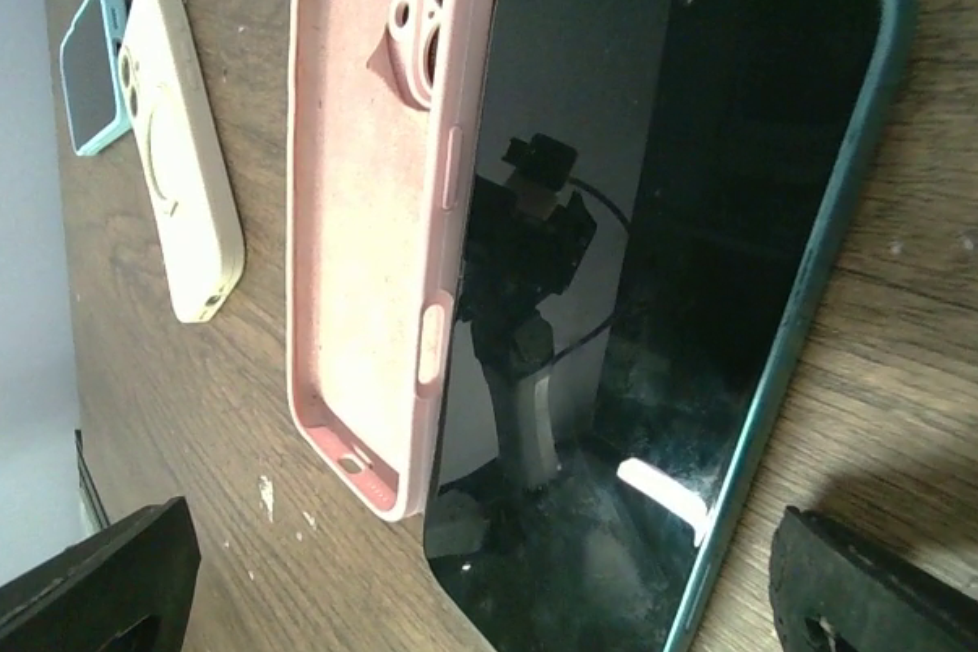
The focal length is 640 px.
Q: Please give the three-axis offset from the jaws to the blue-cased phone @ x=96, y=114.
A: Left 9.7 inches, up 0.9 inches, forward 12.9 inches
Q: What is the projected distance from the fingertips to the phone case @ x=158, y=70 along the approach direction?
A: 9.0 inches
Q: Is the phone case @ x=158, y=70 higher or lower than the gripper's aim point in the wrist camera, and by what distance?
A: Up 2.1 inches
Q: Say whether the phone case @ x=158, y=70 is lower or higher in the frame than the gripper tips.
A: Higher
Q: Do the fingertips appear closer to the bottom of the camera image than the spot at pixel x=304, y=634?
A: No
